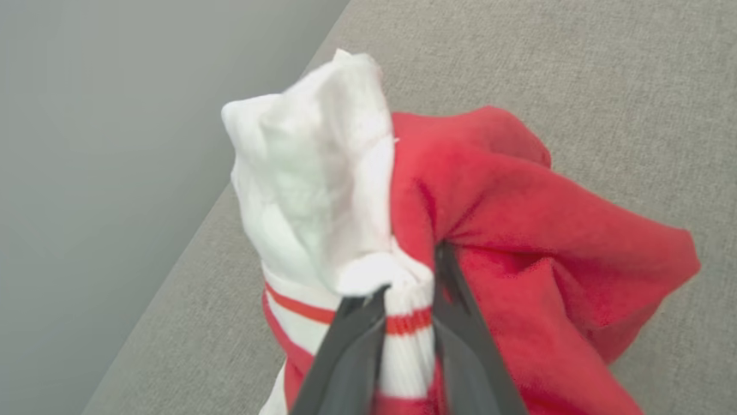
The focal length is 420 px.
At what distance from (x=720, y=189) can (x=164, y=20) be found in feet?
1.45

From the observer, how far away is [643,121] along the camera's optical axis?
22.6cm

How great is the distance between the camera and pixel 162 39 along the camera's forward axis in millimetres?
398

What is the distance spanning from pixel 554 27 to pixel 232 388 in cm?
30.0

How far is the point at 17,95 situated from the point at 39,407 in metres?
0.32

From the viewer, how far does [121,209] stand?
0.43 m

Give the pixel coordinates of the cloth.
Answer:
[530, 256]

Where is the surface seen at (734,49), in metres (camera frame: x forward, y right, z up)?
(0.231, 0.215, 0.094)

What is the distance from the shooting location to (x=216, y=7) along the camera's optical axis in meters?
0.43

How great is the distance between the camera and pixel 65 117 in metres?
0.36

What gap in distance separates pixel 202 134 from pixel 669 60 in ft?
1.40

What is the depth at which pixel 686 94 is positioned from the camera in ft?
0.74

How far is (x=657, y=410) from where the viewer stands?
0.16 m

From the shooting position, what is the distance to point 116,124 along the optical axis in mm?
393

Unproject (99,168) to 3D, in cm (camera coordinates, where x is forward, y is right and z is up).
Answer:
(39.7, -24.8, 3.6)

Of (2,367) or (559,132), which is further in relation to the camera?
(2,367)

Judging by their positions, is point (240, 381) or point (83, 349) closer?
point (240, 381)

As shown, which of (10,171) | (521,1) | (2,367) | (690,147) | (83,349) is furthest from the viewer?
(83,349)
